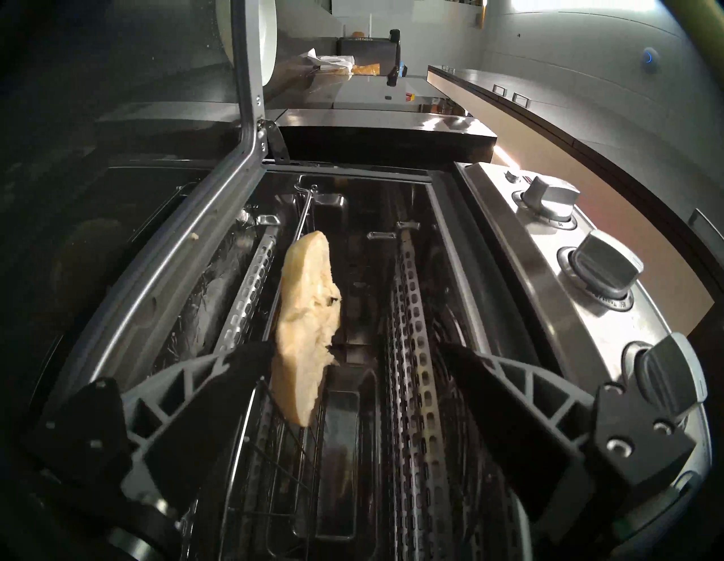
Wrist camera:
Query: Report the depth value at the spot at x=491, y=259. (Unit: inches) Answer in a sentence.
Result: The depth of the spot at x=491, y=259 is 6.5 in.
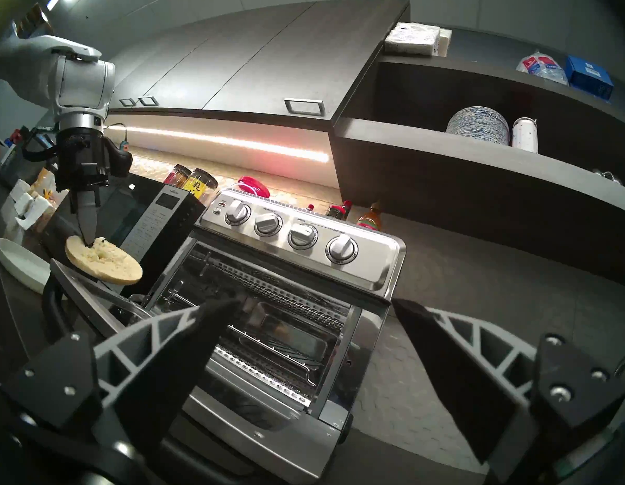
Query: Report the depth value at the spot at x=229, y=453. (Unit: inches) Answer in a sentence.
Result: The depth of the spot at x=229, y=453 is 6.3 in.
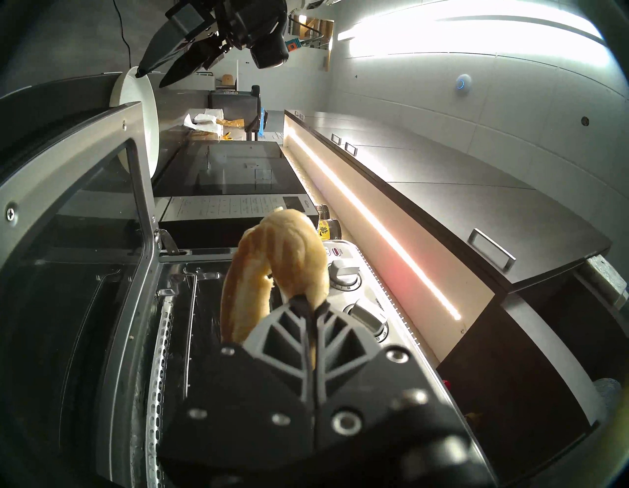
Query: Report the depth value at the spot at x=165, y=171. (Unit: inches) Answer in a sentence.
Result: The depth of the spot at x=165, y=171 is 19.4 in.
